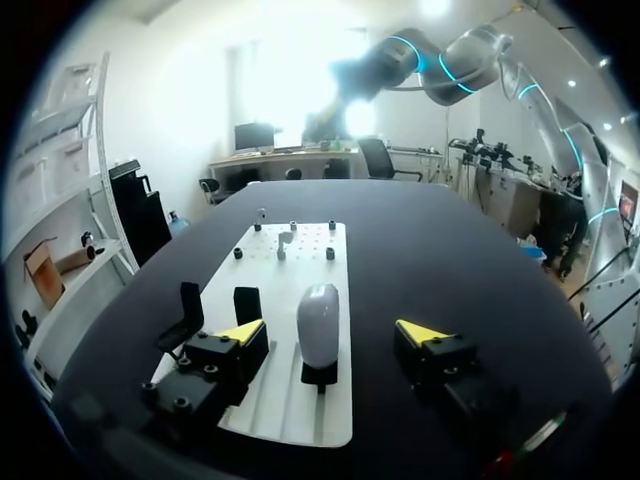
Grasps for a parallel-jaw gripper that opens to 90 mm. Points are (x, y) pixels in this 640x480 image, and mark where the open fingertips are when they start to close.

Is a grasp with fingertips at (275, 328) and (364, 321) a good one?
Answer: Yes

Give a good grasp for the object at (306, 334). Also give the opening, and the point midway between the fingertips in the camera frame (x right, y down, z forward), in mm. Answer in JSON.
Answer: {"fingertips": [[284, 341], [355, 342]], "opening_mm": 45, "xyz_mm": [-6, 60, 119]}

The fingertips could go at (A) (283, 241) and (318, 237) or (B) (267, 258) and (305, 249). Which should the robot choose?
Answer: B

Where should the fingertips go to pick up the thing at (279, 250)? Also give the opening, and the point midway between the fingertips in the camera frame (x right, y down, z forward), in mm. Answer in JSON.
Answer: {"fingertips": [[270, 254], [302, 250]], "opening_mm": 38, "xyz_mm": [-52, 10, 251]}

